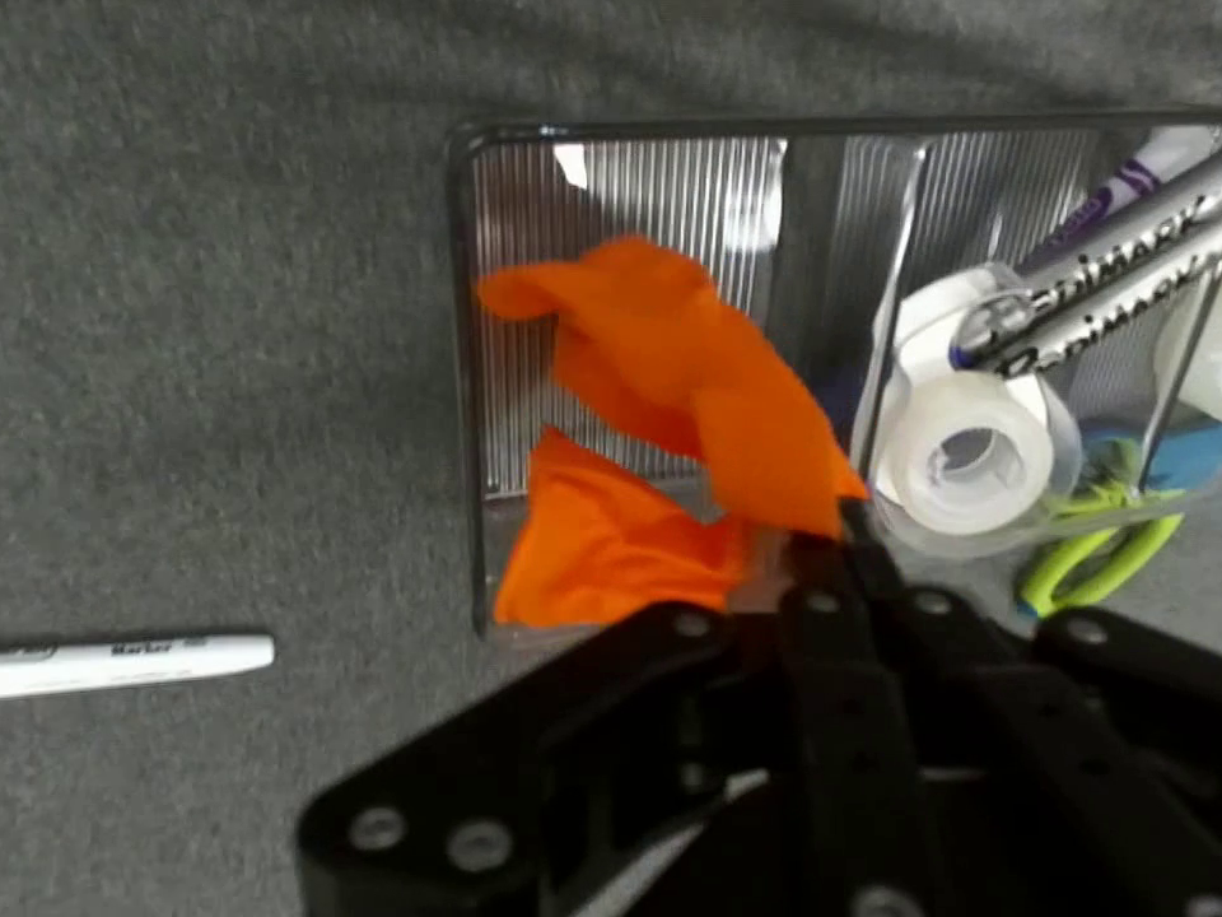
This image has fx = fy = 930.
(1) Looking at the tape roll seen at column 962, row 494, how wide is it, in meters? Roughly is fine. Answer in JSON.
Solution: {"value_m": 0.05}
